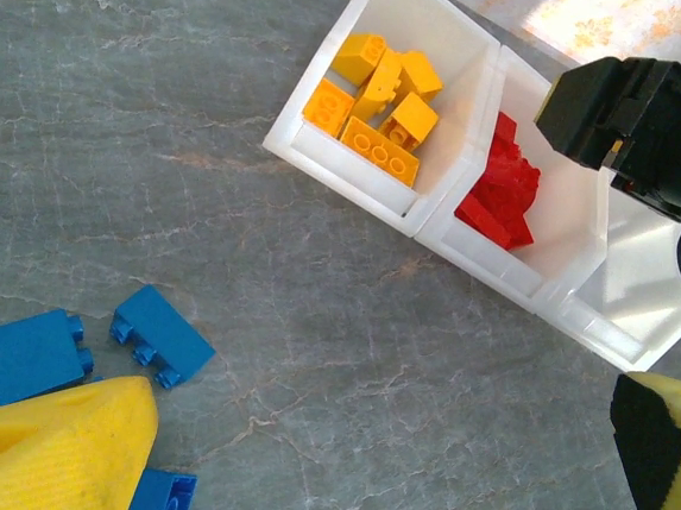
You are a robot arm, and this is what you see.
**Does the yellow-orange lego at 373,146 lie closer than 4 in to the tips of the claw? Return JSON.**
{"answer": false}

